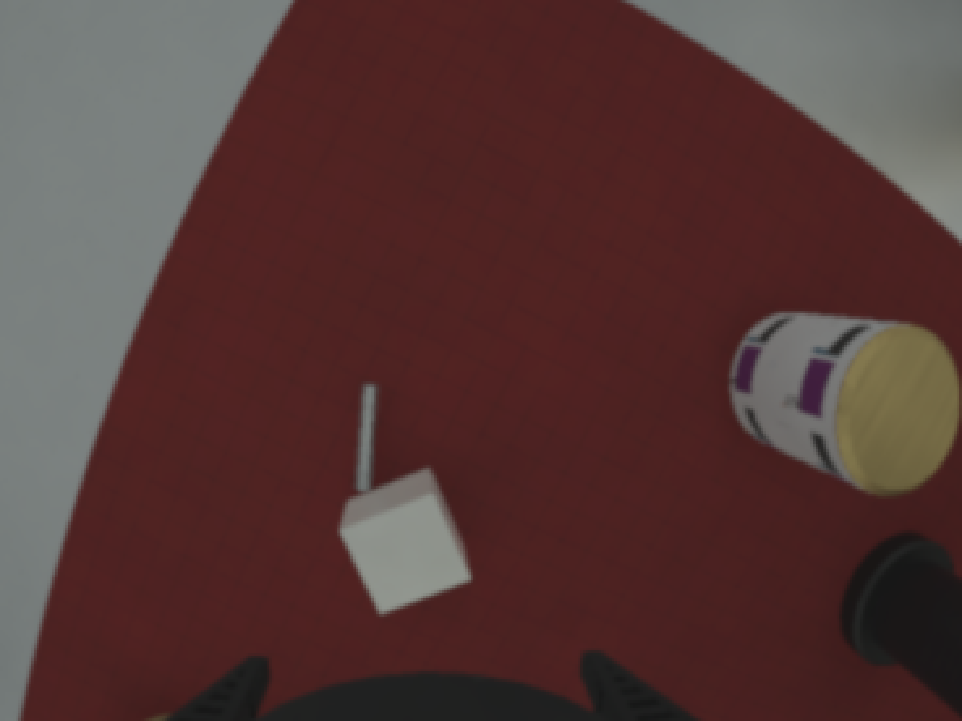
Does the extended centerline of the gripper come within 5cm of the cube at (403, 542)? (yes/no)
Yes
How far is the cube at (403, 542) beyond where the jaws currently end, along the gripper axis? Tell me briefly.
16.3cm along the approach axis.
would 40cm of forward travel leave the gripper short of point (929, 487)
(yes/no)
No
